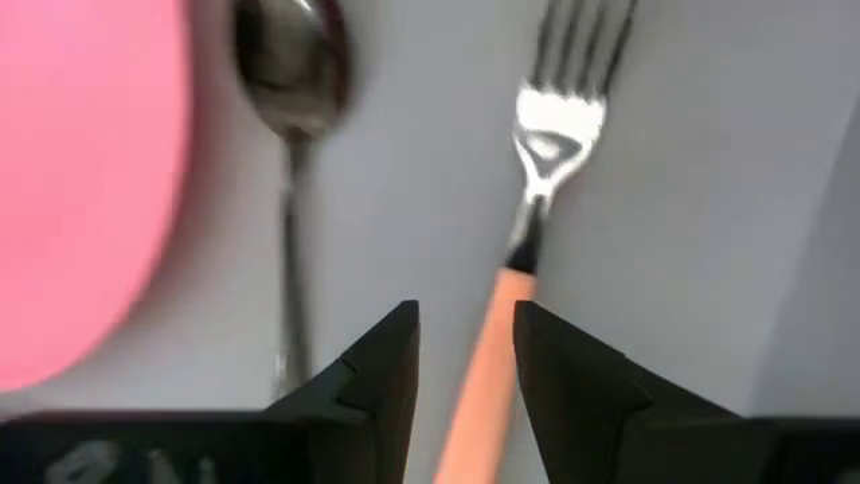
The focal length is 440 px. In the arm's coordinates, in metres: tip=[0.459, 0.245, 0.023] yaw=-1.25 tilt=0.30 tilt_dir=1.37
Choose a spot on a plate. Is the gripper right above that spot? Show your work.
Plate: at (74, 175)
Spot straight below the gripper: (486, 285)
Offset right in the image ≈ -0.153 m
Offset up in the image ≈ 0.031 m
Image right, in the arm's axes = (cos(yaw), sin(yaw)) = (cos(-1.25), sin(-1.25)) = (0.315, -0.949)
Image up, in the arm's axes = (-sin(yaw), cos(yaw)) = (0.949, 0.315)
Move = offset right * image right + offset up * image up = -0.153 * (0.315, -0.949) + 0.031 * (0.949, 0.315) = (-0.019, 0.155) m
New position = tip + move = (0.459, 0.245) + (-0.019, 0.155) = (0.440, 0.400) m
Distance to move = sqrt((-0.019)^2 + 0.155^2) = 0.156 m
Lined up (within 0.02 m)? 0.156 >= 0.02, so no
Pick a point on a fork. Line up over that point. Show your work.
Fork: at (538, 202)
Spot straight below the gripper: (486, 285)
Offset right in the image ≈ 0.014 m
Offset up in the image ≈ 0.026 m
Image right, in the arm's axes = (cos(yaw), sin(yaw)) = (cos(-1.25), sin(-1.25)) = (0.315, -0.949)
Image up, in the arm's axes = (-sin(yaw), cos(yaw)) = (0.949, 0.315)
Move = offset right * image right + offset up * image up = 0.014 * (0.315, -0.949) + 0.026 * (0.949, 0.315) = (0.029, -0.005) m
New position = tip + move = (0.459, 0.245) + (0.029, -0.005) = (0.488, 0.240) m
Distance to move = sqrt(0.029^2 + (-0.005)^2) = 0.029 m
Lined up before the move (within 0.02 m)? 0.029 >= 0.02, so no
